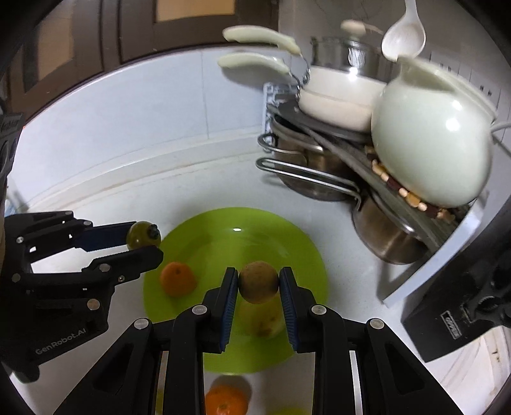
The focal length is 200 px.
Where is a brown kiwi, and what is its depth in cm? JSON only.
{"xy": [259, 281], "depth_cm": 11.1}
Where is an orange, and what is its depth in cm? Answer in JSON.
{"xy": [178, 278], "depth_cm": 18.9}
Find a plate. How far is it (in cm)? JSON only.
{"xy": [255, 230], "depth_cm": 27.4}
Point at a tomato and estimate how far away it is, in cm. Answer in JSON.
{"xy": [141, 239], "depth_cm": 12.1}
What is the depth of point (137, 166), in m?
0.354
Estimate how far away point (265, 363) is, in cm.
15.1
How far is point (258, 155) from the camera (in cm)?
43.7
